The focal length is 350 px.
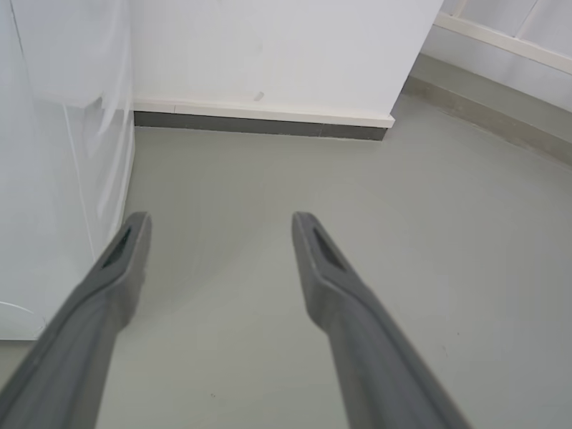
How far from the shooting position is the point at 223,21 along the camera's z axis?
2.449 ft

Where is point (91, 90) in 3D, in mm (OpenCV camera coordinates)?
(-217, -141, 363)

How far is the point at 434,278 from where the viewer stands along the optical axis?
73.0cm

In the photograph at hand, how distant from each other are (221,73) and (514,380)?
0.805m

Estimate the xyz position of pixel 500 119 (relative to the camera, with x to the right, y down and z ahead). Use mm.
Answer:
(667, -303, 1240)

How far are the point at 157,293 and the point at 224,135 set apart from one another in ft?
1.637

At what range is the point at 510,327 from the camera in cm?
69.0

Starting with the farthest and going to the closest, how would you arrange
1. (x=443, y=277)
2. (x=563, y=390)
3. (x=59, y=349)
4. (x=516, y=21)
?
(x=516, y=21) > (x=443, y=277) > (x=563, y=390) > (x=59, y=349)

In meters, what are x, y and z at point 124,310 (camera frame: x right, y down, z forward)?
(-0.039, 0.024, 0.082)

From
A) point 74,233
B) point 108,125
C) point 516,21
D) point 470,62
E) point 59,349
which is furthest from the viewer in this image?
point 470,62

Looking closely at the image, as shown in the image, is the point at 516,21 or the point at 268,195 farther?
the point at 516,21

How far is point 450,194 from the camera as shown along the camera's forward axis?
946 mm

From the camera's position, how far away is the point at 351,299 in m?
0.083

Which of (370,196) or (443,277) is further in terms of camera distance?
(370,196)

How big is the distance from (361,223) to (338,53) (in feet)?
1.314

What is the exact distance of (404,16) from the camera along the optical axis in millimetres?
832

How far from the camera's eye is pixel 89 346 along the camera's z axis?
0.214 feet

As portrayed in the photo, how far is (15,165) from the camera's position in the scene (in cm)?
22.9

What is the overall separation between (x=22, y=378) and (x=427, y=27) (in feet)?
3.263

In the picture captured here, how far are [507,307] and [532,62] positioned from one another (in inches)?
42.07

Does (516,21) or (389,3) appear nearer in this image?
(389,3)

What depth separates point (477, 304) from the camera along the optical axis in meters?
0.709
